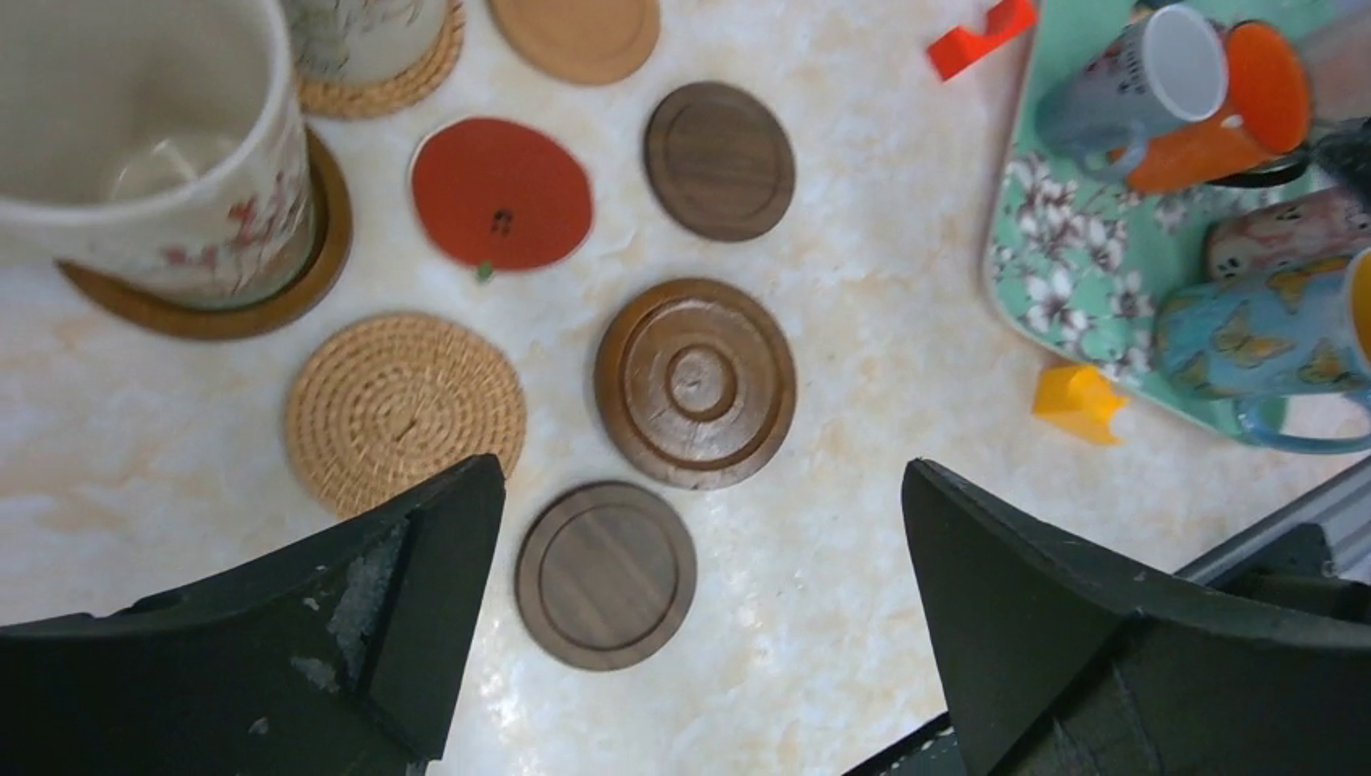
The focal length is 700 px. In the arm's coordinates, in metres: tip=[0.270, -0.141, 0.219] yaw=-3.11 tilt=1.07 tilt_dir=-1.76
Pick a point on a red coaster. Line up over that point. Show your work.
Red coaster: pixel (501, 185)
Going straight down, the gripper lands at: (542, 489)
Offset right in the picture ≈ -0.026 m
Offset up in the picture ≈ 0.146 m
Picture right, in the arm's axes = (cos(yaw), sin(yaw)) = (cos(-3.11), sin(-3.11)) = (-1.000, -0.032)
Picture up, in the arm's axes = (-sin(yaw), cos(yaw)) = (0.032, -1.000)
Move = offset right × picture right + offset up × picture up = -0.026 × (-1.000, -0.032) + 0.146 × (0.032, -1.000) = (0.031, -0.145) m
New position = tip + move = (0.270, -0.141) + (0.031, -0.145) = (0.301, -0.286) m
Length of the move = √(0.031² + (-0.145)²) = 0.148 m
Lined up to begin with (within 0.02 m)? 0.148 ≥ 0.02, so no
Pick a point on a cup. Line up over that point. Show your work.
Cup: pixel (1150, 88)
Going straight down, the gripper lands at: (542, 489)
Offset right in the picture ≈ 0.317 m
Offset up in the picture ≈ 0.226 m
Picture right, in the arm's axes = (cos(yaw), sin(yaw)) = (cos(-3.11), sin(-3.11)) = (-1.000, -0.032)
Picture up, in the arm's axes = (-sin(yaw), cos(yaw)) = (0.032, -1.000)
Move = offset right × picture right + offset up × picture up = 0.317 × (-1.000, -0.032) + 0.226 × (0.032, -1.000) = (-0.310, -0.236) m
New position = tip + move = (0.270, -0.141) + (-0.310, -0.236) = (-0.040, -0.377) m
Length of the move = √((-0.310)² + (-0.236)²) = 0.390 m
Lined up to begin with (within 0.02 m)? 0.390 ≥ 0.02, so no
